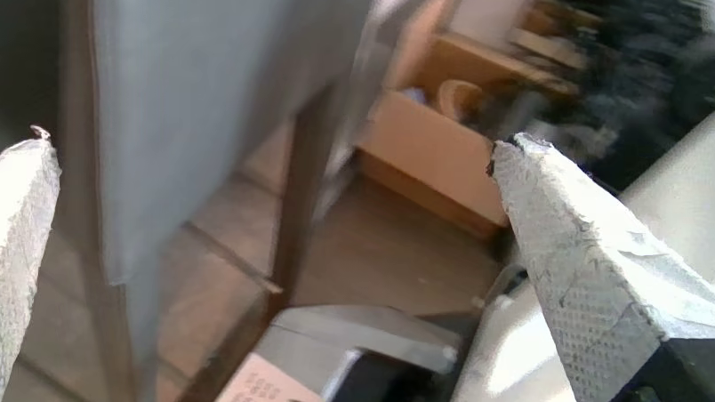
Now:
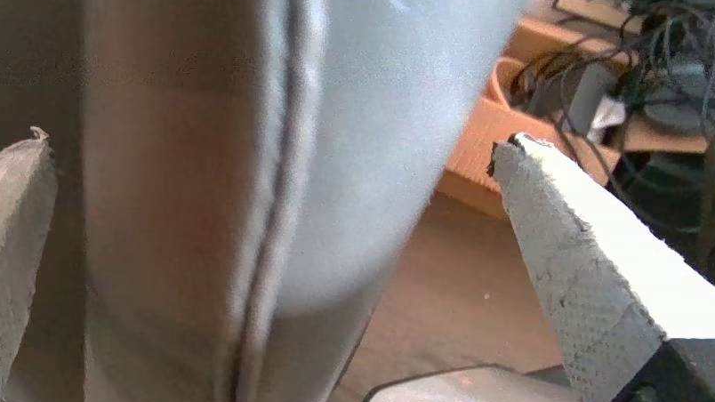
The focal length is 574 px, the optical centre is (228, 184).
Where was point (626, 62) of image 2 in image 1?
[563, 92]
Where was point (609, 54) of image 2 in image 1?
[549, 84]
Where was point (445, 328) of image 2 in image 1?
[383, 301]
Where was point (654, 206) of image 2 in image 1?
hidden
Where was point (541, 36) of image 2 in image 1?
[494, 64]
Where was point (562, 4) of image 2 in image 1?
[520, 40]
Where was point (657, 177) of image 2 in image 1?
hidden
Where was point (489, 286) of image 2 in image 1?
[428, 272]
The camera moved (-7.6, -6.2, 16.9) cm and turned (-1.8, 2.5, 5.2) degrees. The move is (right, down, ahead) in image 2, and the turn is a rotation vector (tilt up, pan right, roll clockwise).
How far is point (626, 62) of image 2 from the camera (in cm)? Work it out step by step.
In image 1: (563, 92)
Lens distortion: small
With the camera's turn undone = (563, 92) rotated by (1.8, -2.5, -5.2) degrees = (522, 47)
Shift in x = 522 − 626 = -104 px
Pixels from centre = 522 − 228 = 294 px
Depth = (focal length × move right − pixels from centre × move ahead) / shift = (574 × (-7.6) − 294 × 16.9) / (-104) = (-4362.4 − 4968.6) / (-104) = -9331 / (-104) = 89.7 cm
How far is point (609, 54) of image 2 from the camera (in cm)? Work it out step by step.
In image 1: (549, 84)
Lens distortion: small
With the camera's turn undone = (549, 84) rotated by (1.8, -2.5, -5.2) degrees = (508, 41)
Shift in x = 508 − 609 = -101 px
Pixels from centre = 508 − 228 = 280 px
Depth = (focal length × move right − pixels from centre × move ahead) / shift = (574 × (-7.6) − 280 × 16.9) / (-101) = (-4362.4 − 4732) / (-101) = -9094.4 / (-101) = 90.0 cm
